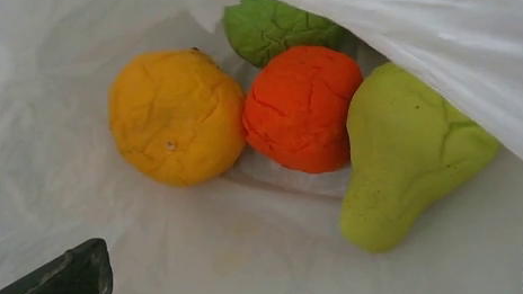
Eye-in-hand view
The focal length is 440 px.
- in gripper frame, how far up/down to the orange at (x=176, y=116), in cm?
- It's 2.7 cm down in the gripper's frame.
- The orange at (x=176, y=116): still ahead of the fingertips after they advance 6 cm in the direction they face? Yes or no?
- yes
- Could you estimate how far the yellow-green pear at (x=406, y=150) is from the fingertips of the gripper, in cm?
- The gap is 7.6 cm.
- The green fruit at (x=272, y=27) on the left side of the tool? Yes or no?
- yes
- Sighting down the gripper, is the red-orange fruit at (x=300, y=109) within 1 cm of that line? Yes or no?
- no
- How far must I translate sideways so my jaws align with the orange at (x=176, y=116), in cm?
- Something like 6.8 cm left.
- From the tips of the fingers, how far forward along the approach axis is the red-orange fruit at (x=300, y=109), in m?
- Still 0.109 m.
